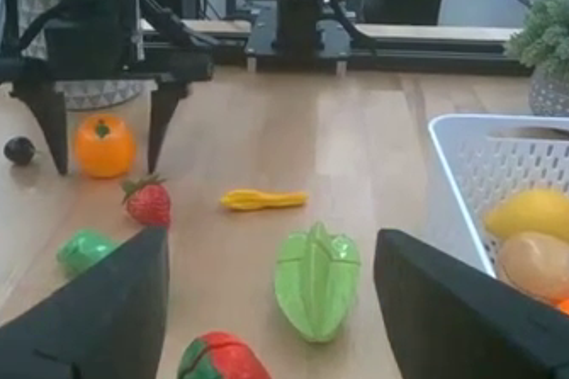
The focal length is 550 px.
If the robot picked up the yellow lemon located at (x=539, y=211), which horizontal direction would it need to carry it to reach the tiny dark fruit located at (x=19, y=150)?
=> left
Say whether the tiny dark fruit located at (x=19, y=150) appears up or down from the yellow lemon in the image.
=> up
Assess: does a 19 inches forward motion of the gripper take the fingertips past the yellow lemon? Yes or no?
=> yes
